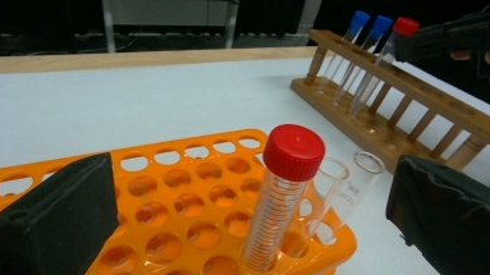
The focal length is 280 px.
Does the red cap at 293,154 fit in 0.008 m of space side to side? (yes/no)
no
